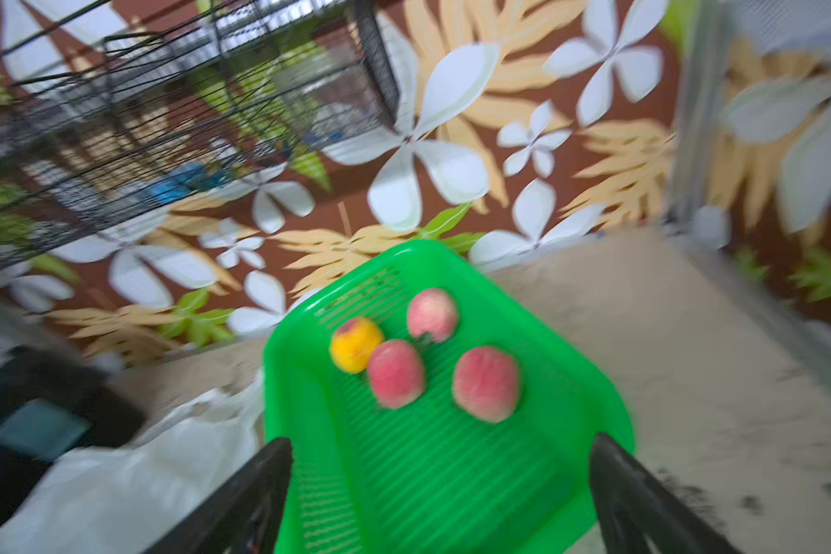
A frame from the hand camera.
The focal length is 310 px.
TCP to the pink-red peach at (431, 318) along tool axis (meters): 0.27
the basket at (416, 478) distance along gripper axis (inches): 5
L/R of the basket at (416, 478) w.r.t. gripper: left
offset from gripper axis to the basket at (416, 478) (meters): left 0.02, then down 0.23
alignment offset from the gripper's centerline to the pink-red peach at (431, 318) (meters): left 0.01, then down 0.13
